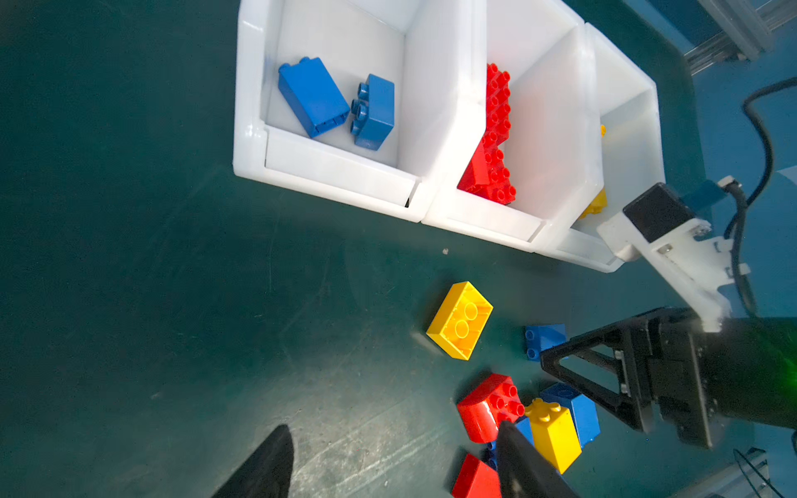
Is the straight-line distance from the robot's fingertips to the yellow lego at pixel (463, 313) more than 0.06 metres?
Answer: Yes.
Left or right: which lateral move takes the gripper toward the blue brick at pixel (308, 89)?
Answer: Left.
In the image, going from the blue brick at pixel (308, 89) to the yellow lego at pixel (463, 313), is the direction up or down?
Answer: Down.
